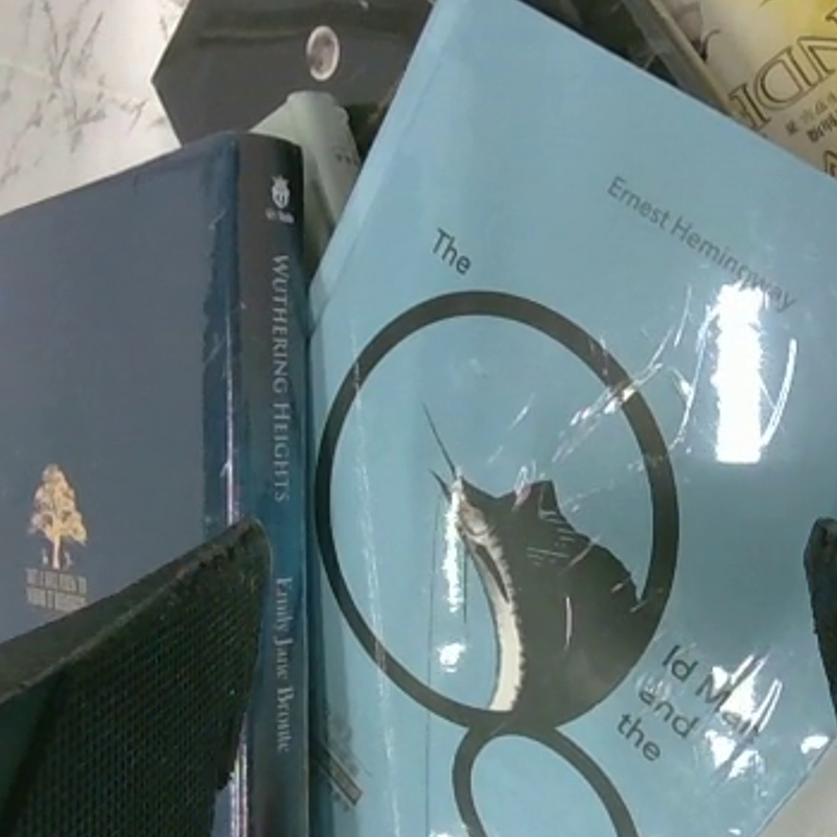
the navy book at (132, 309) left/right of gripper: Left
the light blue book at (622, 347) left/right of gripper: Right
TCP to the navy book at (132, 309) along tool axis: 0.085m
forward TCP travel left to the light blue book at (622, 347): 0.042m
